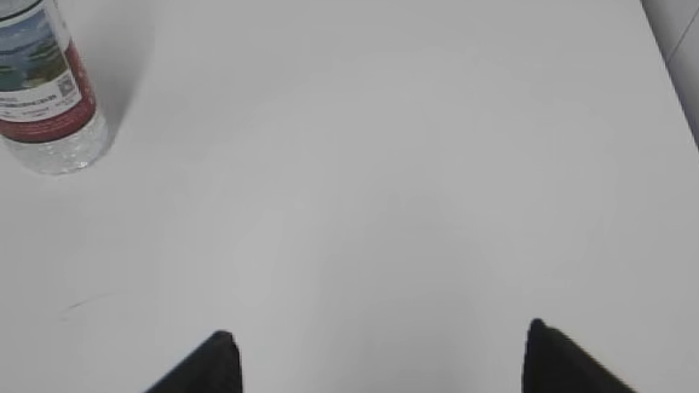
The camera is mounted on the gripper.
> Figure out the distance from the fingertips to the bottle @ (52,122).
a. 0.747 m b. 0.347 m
b
